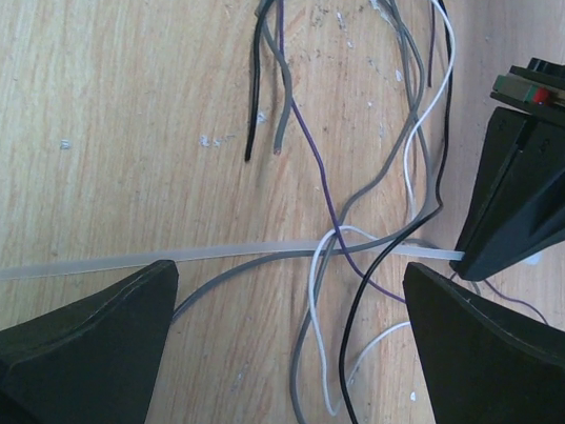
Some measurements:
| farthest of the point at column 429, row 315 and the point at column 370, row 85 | the point at column 370, row 85 |
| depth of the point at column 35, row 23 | 13.6 cm |
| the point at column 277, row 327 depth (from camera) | 18.4 cm |
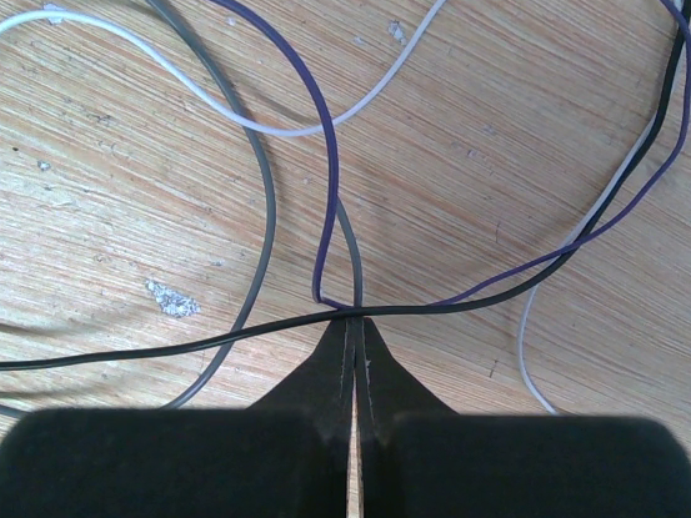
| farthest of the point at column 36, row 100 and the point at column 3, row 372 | the point at column 3, row 372 |
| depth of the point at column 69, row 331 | 15.8 cm |
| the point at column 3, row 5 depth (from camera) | 13.1 cm |
